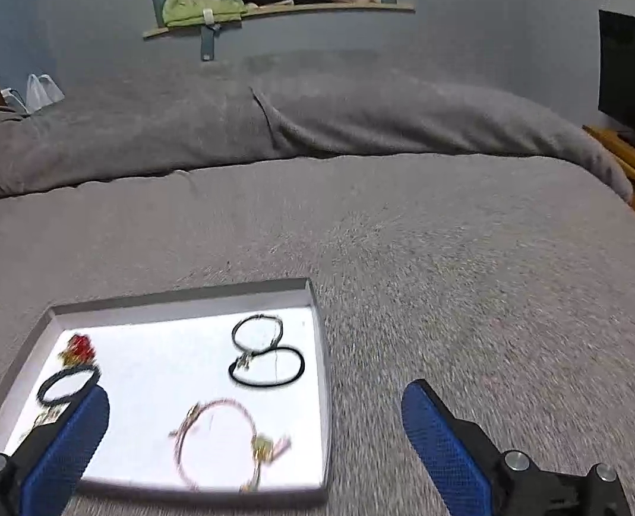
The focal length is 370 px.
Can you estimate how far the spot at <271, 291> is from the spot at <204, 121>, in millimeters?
491 millimeters
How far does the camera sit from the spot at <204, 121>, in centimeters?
67.0 centimeters
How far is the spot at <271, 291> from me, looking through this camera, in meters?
0.328 meters
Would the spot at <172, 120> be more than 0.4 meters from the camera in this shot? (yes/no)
yes
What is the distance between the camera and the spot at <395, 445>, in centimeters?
22.1 centimeters
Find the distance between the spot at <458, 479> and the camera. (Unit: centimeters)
7.2 centimeters
